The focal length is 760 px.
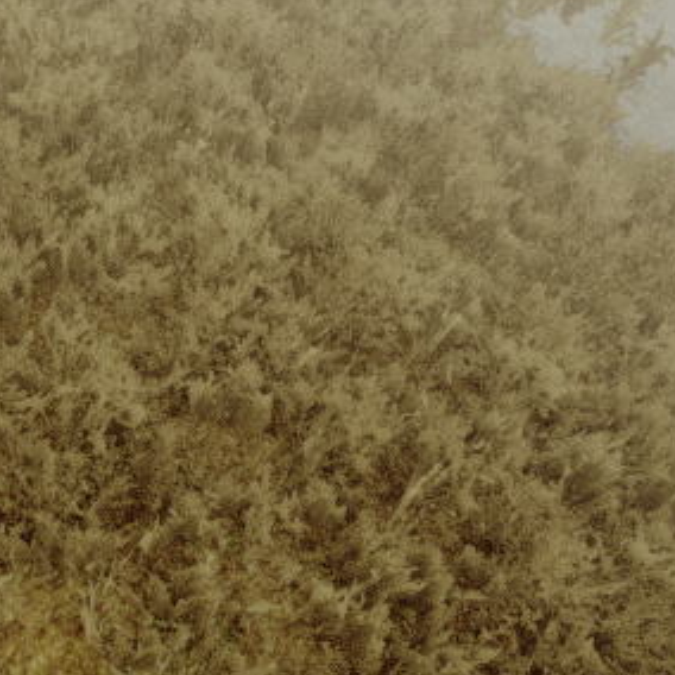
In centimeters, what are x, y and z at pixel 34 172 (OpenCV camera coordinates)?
(-152, -83, 358)

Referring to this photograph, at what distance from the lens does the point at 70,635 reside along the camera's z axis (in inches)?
118

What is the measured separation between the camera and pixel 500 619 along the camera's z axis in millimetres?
3916

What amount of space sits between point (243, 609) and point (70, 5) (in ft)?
13.1

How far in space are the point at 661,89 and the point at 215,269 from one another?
6.99 metres

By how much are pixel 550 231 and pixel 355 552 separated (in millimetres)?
3286

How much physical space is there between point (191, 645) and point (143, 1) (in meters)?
4.25

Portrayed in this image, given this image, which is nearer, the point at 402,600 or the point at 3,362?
the point at 3,362

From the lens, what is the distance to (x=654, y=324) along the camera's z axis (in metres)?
5.92

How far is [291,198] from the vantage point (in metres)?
4.73

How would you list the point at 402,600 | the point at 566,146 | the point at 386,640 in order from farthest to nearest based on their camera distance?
the point at 566,146, the point at 402,600, the point at 386,640

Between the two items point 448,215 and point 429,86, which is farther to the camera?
point 429,86

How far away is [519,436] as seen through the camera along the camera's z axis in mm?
4460

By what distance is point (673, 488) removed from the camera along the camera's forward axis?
4831 millimetres

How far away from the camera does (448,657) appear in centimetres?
355

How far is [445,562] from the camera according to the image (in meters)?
4.14

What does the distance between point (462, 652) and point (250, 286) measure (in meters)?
2.14

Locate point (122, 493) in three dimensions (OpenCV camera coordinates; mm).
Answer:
(-982, 707, 3310)

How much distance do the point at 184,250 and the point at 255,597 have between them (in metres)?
2.11

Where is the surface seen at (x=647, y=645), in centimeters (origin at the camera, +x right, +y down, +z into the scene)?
(146, 152, 414)

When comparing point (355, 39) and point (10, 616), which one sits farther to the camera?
point (355, 39)

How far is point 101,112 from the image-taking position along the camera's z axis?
4477 mm

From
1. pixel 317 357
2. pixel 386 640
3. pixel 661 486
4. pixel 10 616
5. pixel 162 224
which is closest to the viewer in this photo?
pixel 10 616
